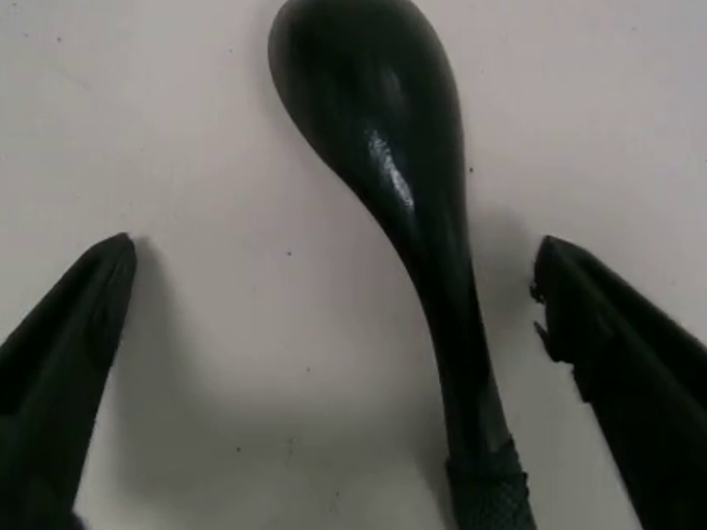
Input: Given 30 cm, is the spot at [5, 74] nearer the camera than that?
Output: Yes
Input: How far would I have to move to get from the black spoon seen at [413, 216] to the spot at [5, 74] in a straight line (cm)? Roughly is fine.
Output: ~11 cm
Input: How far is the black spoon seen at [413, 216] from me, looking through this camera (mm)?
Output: That's 116 mm.
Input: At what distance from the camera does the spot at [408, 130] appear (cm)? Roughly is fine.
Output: Estimated at 12 cm.
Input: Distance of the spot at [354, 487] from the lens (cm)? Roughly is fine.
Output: Around 13 cm.
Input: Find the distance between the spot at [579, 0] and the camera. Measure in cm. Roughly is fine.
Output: 16 cm, roughly.
